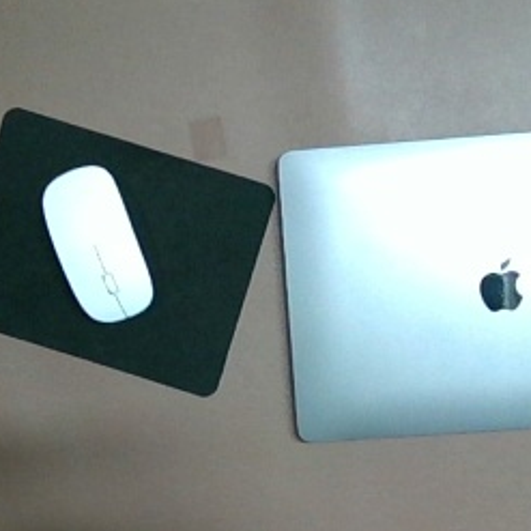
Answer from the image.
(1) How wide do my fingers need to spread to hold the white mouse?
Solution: 5.7cm
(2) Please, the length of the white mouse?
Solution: 11.0cm
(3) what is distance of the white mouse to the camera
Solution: 59.6cm
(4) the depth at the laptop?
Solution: 59.6cm
